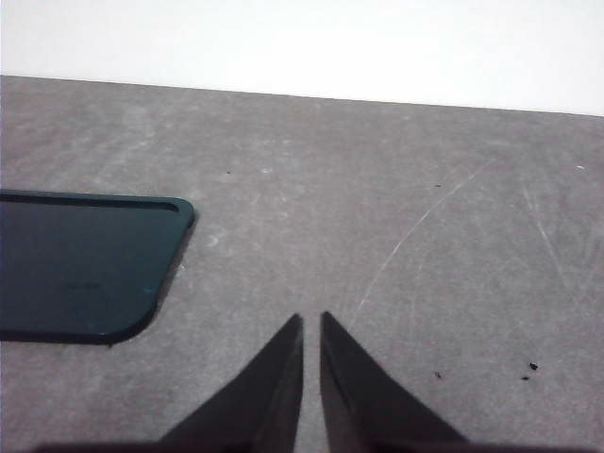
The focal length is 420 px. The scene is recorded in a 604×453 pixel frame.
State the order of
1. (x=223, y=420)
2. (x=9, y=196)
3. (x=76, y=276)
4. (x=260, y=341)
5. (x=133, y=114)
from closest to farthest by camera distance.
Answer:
(x=223, y=420)
(x=260, y=341)
(x=76, y=276)
(x=9, y=196)
(x=133, y=114)

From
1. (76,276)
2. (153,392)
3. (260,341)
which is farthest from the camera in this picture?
(76,276)

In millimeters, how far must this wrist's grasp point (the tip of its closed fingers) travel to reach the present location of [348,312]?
174

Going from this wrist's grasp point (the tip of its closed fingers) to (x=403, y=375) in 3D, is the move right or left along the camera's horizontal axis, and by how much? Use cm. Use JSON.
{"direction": "right", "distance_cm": 5.5}

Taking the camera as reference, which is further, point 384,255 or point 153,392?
point 384,255

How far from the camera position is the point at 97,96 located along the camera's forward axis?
62.5 centimetres

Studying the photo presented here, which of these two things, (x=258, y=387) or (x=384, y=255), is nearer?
(x=258, y=387)

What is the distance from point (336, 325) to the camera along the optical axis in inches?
4.45

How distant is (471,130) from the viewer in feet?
2.009

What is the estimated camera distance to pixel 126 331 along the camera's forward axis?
26.1 cm

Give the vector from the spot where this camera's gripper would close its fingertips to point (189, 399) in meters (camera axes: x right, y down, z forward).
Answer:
(-0.066, 0.064, 0.107)

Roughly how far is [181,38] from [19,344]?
20.57 inches

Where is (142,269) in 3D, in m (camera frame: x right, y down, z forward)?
(-0.121, 0.032, 0.309)

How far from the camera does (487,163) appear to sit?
519 millimetres

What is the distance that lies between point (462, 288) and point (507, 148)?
320mm

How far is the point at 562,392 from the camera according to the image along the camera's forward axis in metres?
0.250

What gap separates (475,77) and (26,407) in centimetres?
68.1

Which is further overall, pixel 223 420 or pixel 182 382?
pixel 182 382

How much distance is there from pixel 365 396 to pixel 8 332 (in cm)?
25.9

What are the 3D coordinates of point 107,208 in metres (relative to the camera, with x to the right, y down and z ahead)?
(-0.177, -0.015, 0.375)

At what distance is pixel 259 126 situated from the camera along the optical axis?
572 mm

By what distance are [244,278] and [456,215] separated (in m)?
0.219

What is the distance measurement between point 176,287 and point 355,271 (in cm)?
13.3

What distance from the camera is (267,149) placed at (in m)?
0.514

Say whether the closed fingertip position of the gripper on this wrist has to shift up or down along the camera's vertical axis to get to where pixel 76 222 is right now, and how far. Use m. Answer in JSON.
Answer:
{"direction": "up", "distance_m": 0.032}

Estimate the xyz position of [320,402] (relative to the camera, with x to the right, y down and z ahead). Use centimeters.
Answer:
(0.6, 9.7, 23.3)

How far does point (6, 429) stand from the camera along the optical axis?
208mm
